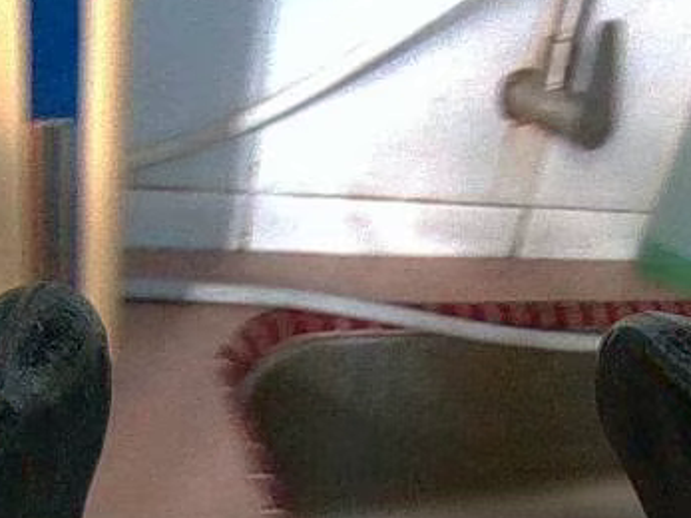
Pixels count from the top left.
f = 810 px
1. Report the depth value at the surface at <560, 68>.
18.3 inches
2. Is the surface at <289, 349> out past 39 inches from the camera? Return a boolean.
false
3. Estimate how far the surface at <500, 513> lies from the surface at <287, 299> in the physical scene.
8.5 inches
